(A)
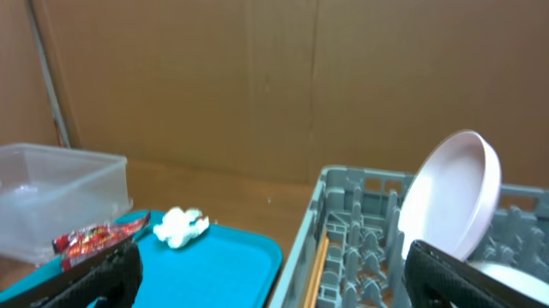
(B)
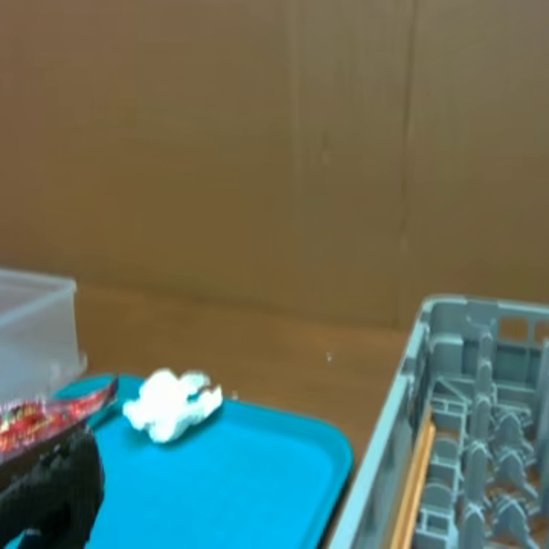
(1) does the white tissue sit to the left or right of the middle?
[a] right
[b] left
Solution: b
